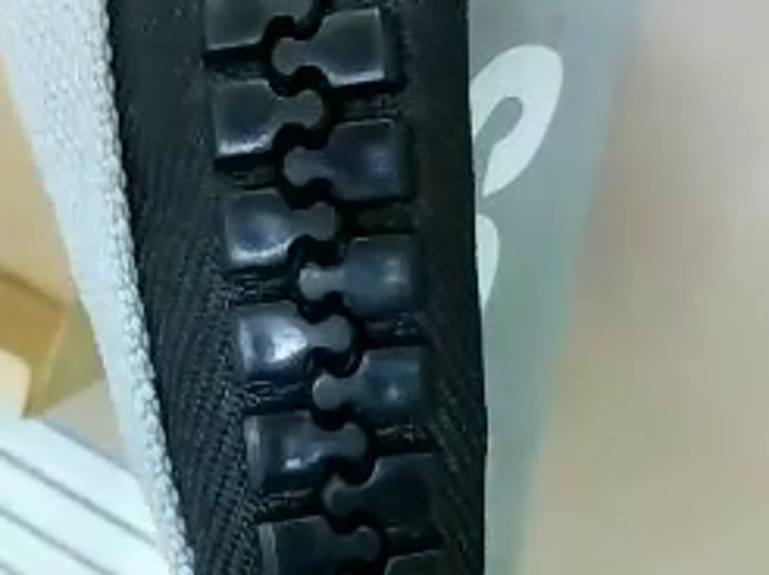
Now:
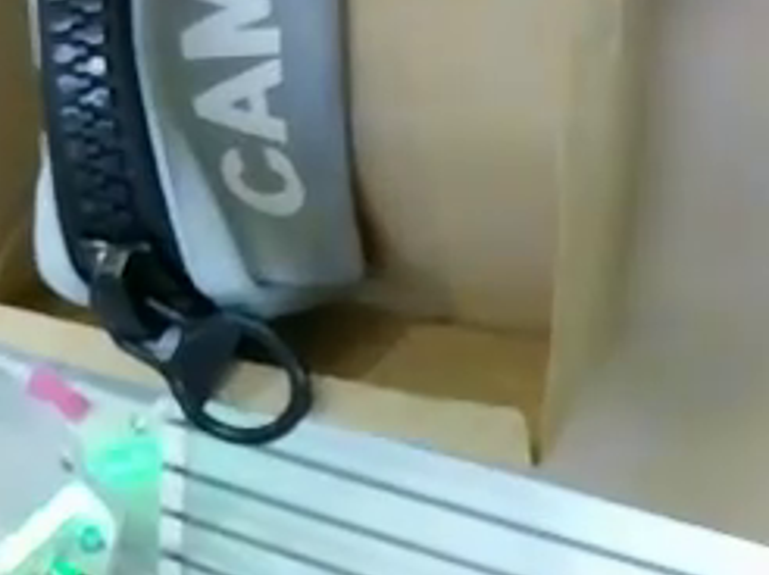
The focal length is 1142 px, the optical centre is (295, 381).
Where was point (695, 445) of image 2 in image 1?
hidden
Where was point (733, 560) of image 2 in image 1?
out of view
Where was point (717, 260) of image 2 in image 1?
hidden
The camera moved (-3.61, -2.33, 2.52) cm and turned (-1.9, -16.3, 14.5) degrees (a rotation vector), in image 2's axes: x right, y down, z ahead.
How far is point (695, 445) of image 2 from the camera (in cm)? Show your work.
In image 1: hidden, so can't triangulate
Estimated depth ≈ 34.6 cm
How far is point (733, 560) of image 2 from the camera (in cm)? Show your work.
In image 1: out of view, so can't triangulate
Estimated depth ≈ 49.9 cm
